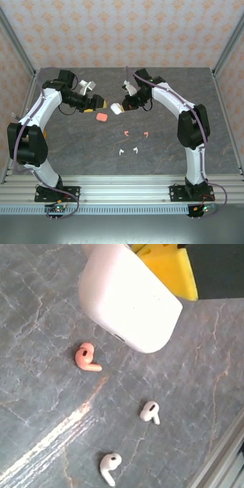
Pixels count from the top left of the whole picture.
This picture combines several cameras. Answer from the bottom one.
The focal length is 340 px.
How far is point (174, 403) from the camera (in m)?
0.407
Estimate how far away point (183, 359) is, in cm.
42.1
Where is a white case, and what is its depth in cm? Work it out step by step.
Location: (128, 298)
Endpoints: (88, 317), (145, 265)
Size in pixels = sqrt((145 - 88)^2 + (317 - 265)^2) = 77 px
True size: about 3.3 cm
Depth = focal length * true size / size in pixels = 340 * 3.3 / 77 = 14.6 cm
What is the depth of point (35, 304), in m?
0.275
